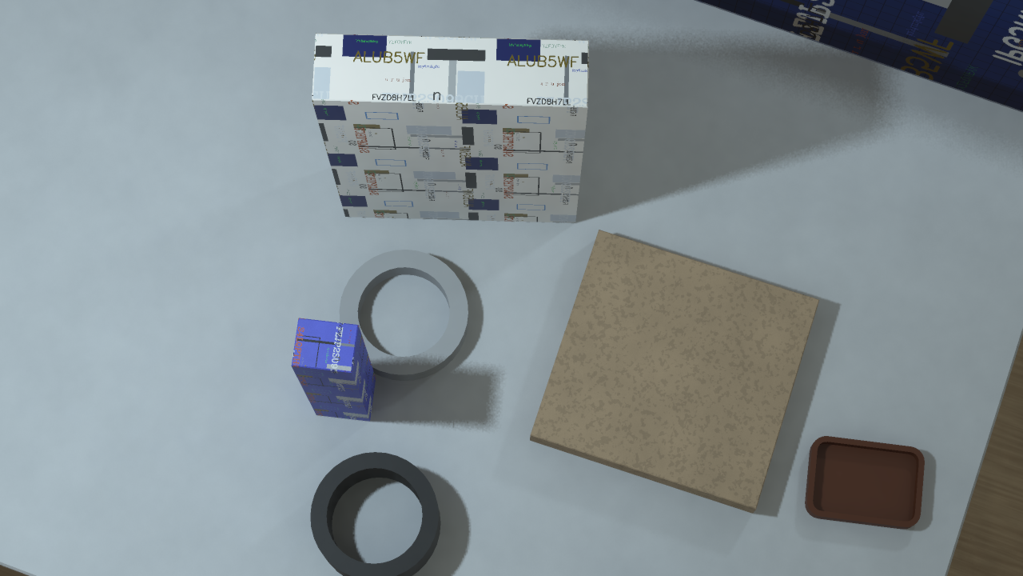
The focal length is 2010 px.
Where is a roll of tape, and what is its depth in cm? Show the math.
Position in the image: (428, 272)
Edge pixels: (371, 258), (444, 367)
Size in the image = sqrt((444 - 371)^2 + (367 - 258)^2) = 131 px
Actual size: about 11.1 cm
Depth = focal length * actual size / size in the image = 2010 * 11.1 / 131 = 170.3 cm
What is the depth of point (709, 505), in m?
1.644
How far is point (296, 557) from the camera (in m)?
1.633
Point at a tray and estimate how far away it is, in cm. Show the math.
Position in the image: (865, 482)
Edge pixels: (807, 475), (921, 489)
Size in the image = sqrt((921 - 807)^2 + (489 - 475)^2) = 115 px
Actual size: about 9.4 cm
Depth = focal length * actual size / size in the image = 2010 * 9.4 / 115 = 164.3 cm
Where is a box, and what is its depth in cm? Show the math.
Position in the image: (675, 371)
Edge pixels: (564, 334), (786, 406)
Size in the image = sqrt((786 - 564)^2 + (406 - 334)^2) = 233 px
Actual size: about 19.1 cm
Depth = focal length * actual size / size in the image = 2010 * 19.1 / 233 = 164.8 cm
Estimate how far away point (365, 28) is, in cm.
174.7
